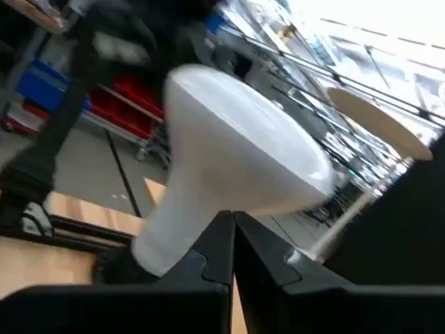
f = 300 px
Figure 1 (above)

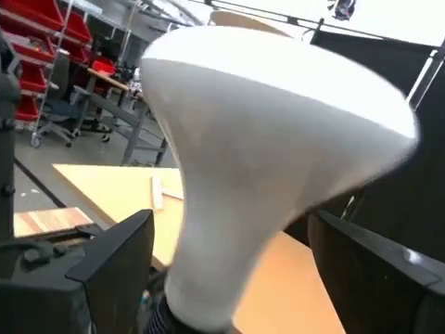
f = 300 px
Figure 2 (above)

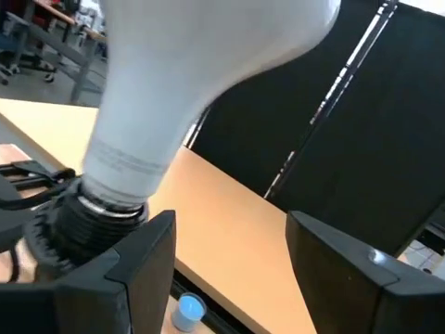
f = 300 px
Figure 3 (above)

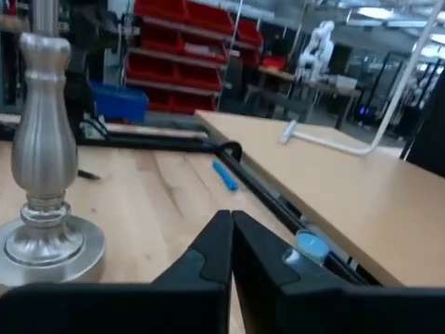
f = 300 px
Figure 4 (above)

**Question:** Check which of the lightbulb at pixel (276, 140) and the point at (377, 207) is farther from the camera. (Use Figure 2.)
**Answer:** the point at (377, 207)

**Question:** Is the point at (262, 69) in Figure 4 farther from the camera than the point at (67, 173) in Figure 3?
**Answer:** yes

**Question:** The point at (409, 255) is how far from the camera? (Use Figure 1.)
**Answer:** 1.144 m

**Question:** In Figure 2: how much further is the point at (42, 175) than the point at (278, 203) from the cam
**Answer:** 2.421 m

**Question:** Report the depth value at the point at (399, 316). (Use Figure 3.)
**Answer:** 0.055 m

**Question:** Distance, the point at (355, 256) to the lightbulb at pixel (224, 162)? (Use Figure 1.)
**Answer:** 1.339 m

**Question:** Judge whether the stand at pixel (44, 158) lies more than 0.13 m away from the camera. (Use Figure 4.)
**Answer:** yes

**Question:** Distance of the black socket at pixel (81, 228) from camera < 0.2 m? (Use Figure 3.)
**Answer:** yes

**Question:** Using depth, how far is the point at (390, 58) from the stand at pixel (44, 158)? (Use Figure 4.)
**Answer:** 6.152 m

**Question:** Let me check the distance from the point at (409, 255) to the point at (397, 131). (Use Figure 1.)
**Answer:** 0.534 m

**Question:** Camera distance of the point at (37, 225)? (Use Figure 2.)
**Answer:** 0.654 m

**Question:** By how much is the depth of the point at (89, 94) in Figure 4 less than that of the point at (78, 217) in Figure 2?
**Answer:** 0.129 m

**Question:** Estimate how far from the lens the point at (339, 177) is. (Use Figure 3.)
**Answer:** 1.204 m

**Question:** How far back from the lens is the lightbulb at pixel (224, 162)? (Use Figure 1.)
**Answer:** 0.126 m

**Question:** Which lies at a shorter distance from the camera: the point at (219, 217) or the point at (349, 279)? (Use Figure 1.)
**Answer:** the point at (219, 217)

